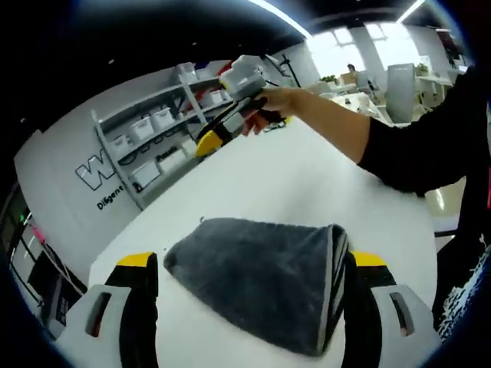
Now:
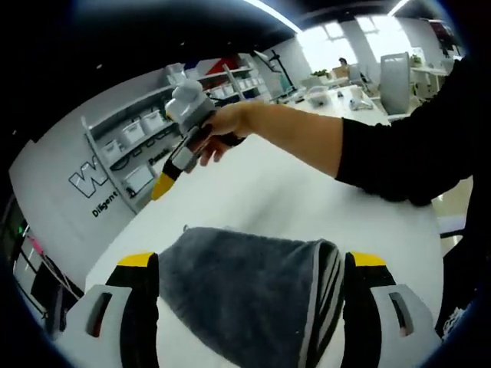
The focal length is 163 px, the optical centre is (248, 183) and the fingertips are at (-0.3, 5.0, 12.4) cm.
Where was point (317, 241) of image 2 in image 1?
[328, 226]
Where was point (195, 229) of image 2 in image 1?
[213, 220]
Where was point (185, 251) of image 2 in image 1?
[205, 240]
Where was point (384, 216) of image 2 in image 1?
[390, 208]
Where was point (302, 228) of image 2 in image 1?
[314, 218]
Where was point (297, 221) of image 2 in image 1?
[310, 212]
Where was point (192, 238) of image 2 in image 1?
[212, 227]
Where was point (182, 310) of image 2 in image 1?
[204, 291]
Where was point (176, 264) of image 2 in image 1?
[197, 251]
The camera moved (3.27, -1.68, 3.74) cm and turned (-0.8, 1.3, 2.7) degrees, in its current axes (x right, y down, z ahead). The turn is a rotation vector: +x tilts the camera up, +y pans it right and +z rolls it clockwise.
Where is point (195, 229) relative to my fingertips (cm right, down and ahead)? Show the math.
Match in image 1: (213, 220)
Lens distortion: too large to triangulate
Depth by eye: about 35.4 cm
Right of the camera: about -12.3 cm
Down from the camera: about 10.6 cm
From the fingertips = (right, down, depth) - fingertips = (-12.3, 10.6, 35.4) - (-0.3, 5.0, 12.4) = (-12.0, 5.6, 23.0) cm
Would the fingertips close on that exact spot? no
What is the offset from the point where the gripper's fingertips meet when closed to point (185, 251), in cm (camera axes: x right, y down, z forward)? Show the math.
Match in image 1: (205, 240)
Lens distortion: too large to triangulate
Depth by eye: about 29.2 cm
Right of the camera: about -12.7 cm
Down from the camera: about 13.8 cm
From the fingertips = (right, down, depth) - fingertips = (-12.7, 13.8, 29.2) - (-0.3, 5.0, 12.4) = (-12.4, 8.8, 16.8) cm
Would the fingertips close on that exact spot? no
